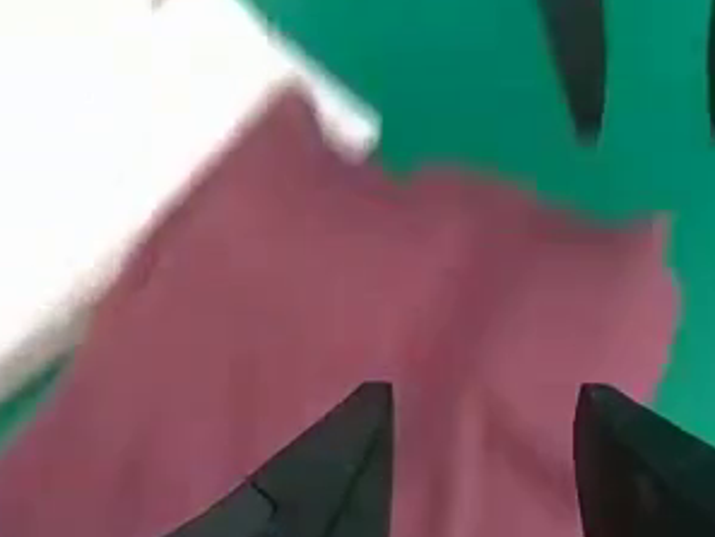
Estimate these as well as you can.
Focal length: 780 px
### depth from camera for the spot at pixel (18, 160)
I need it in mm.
about 202mm

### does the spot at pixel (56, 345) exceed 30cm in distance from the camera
no

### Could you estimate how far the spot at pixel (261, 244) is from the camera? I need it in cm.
about 20.4cm

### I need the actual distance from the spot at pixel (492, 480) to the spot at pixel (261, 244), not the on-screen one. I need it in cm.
about 8.3cm

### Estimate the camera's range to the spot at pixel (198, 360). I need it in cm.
about 18.7cm

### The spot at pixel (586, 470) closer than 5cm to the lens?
no

